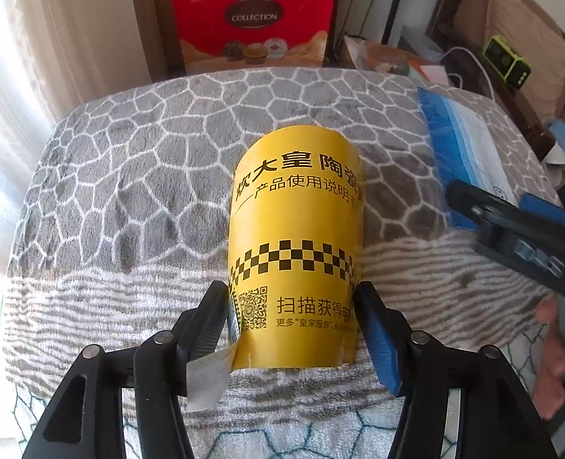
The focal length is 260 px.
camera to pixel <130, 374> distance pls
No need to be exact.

6 cm

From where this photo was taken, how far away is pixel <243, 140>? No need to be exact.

18 cm

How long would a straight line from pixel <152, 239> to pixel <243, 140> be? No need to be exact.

9 cm

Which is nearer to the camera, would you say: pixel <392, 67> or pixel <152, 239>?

Pixel <152, 239>

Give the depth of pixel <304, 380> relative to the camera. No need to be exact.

11 cm

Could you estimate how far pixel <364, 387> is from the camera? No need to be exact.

11 cm

